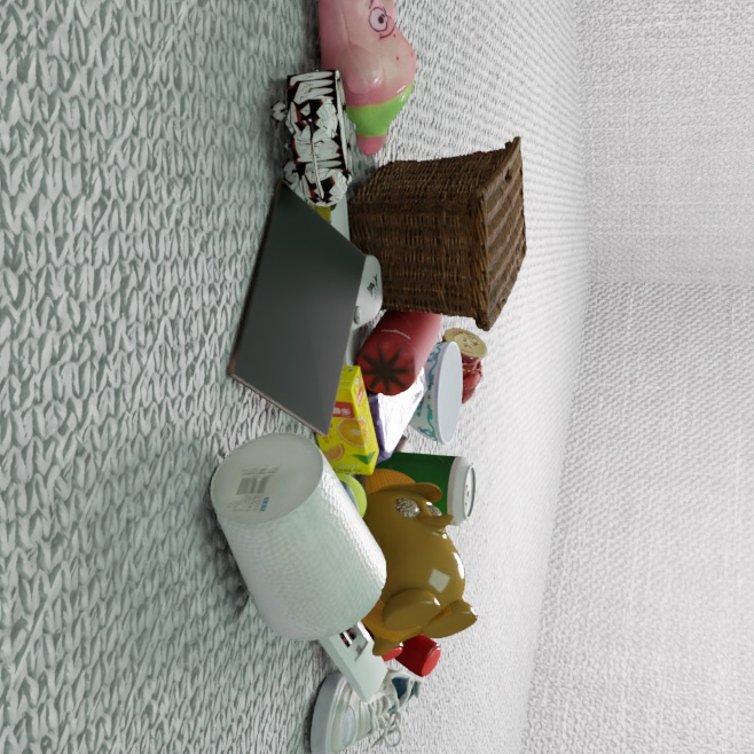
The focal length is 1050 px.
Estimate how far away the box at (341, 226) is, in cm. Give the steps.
Edge pixels: (323, 206), (353, 362)
Physical size ≈ 17.5 cm
Size in the image = √((353 - 323)² + (362 - 206)²) = 159 px
Depth = focal length · physical size / size in the image = 1050 · 17.5 / 159 = 115.6 cm
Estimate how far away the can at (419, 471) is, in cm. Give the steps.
Edge pixels: (361, 478), (469, 517)
Physical size ≈ 14.6 cm
Size in the image = √((469 - 361)² + (517 - 478)²) = 115 px
Depth = focal length · physical size / size in the image = 1050 · 14.6 / 115 = 133.3 cm
